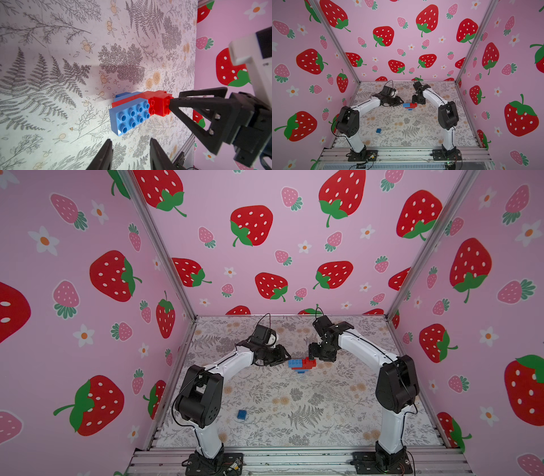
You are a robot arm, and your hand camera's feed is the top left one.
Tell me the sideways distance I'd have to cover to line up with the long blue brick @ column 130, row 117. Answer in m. left 0.002
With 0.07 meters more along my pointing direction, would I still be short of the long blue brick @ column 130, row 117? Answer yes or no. no
